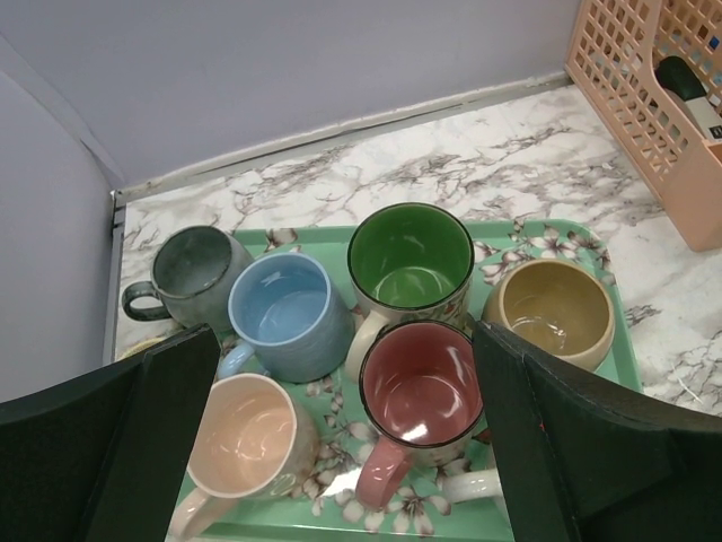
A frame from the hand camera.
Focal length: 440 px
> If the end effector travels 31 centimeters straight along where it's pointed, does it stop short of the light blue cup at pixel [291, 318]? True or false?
false
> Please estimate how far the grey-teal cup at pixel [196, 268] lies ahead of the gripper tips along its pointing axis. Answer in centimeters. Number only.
20.5
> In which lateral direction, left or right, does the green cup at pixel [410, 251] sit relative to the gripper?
right
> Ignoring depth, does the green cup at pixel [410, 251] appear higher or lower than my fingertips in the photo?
higher
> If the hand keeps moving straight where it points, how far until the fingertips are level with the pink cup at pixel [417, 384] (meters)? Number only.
0.100
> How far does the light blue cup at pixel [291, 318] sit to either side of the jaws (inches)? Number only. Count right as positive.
-2.6
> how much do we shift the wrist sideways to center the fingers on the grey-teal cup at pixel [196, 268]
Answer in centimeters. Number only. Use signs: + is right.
-15.7
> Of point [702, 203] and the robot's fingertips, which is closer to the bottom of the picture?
the robot's fingertips
